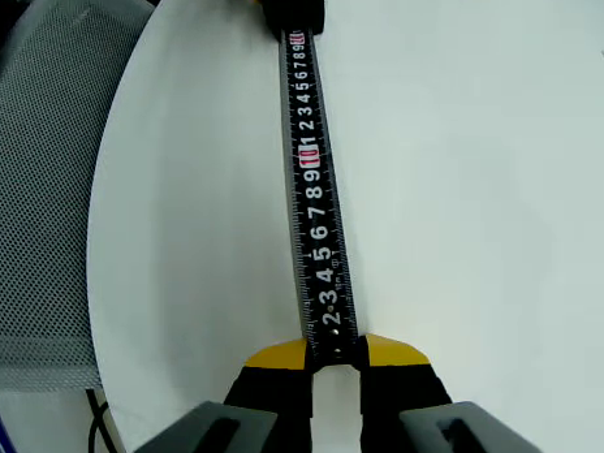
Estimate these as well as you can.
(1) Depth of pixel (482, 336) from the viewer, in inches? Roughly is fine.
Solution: I'd estimate 5 in.
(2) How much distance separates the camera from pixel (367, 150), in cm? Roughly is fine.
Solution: The depth is 15 cm.
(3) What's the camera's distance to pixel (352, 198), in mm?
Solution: It's about 142 mm away.
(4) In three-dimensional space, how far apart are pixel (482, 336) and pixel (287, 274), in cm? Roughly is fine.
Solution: roughly 11 cm
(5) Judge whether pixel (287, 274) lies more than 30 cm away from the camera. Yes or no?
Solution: No
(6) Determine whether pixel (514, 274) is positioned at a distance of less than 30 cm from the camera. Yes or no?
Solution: Yes
